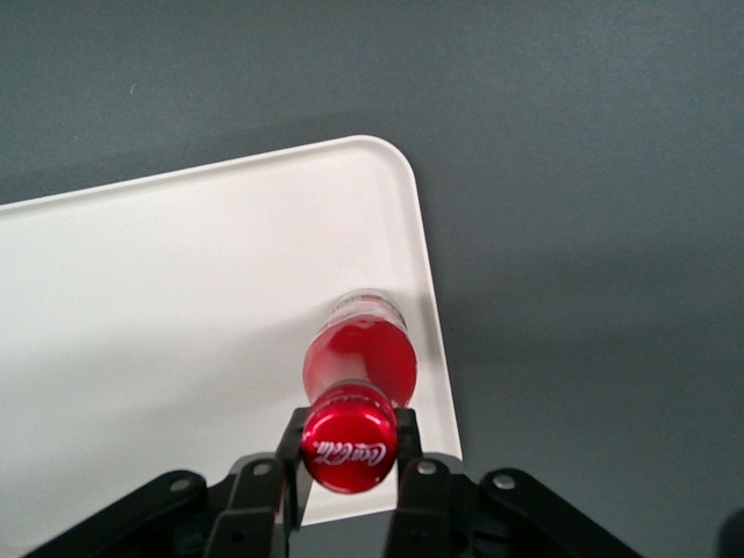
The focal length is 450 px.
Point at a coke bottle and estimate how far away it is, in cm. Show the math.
Pixel: (360, 359)
Endpoints: (306, 390), (412, 393)
Size in the image = sqrt((412 - 306)^2 + (393 - 390)^2) = 106 px
True size: about 4.3 cm
Distance from the camera = focal length * true size / size in the image = 450 * 4.3 / 106 = 18.3 cm
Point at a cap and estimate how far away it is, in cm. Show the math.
Pixel: (350, 435)
Endpoints: (349, 381), (349, 493)
Size in the image = 493 - 381 = 112 px
True size: about 3.1 cm
Distance from the camera = focal length * true size / size in the image = 450 * 3.1 / 112 = 12.5 cm
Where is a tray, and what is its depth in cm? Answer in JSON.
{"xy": [166, 299], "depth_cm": 30.4}
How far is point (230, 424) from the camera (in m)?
0.32
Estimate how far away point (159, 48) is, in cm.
27.8
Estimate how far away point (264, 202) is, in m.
0.30
